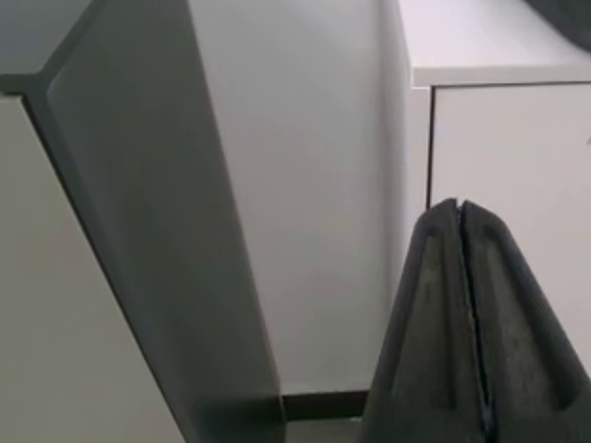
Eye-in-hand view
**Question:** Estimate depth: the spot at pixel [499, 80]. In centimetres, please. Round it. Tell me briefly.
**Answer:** Around 24 centimeters.

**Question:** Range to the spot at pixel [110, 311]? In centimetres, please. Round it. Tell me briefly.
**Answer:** 38 centimeters from the camera.

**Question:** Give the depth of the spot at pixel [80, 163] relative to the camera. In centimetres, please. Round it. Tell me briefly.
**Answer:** Looks like 31 centimeters.

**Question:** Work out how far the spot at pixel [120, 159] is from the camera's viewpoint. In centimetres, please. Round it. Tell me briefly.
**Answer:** Around 36 centimeters.

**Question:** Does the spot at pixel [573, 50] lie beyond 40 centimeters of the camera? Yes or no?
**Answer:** no

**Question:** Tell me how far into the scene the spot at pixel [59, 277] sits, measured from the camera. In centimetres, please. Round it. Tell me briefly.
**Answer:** About 36 centimeters from the camera.

